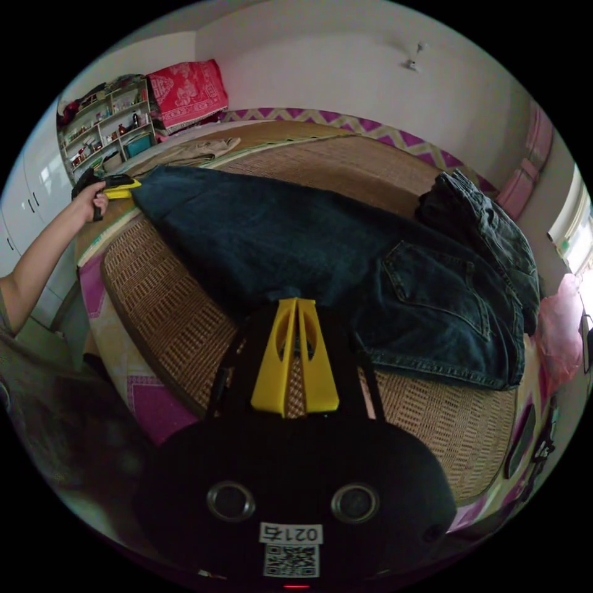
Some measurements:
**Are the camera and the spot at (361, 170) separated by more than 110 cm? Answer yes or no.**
no

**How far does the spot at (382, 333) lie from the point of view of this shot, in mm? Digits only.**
219

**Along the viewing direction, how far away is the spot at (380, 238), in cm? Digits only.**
34.4

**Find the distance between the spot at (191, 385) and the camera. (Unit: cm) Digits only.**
19.0

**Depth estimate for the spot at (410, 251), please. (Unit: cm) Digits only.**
32.7

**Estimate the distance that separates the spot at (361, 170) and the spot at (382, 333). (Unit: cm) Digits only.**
69.8

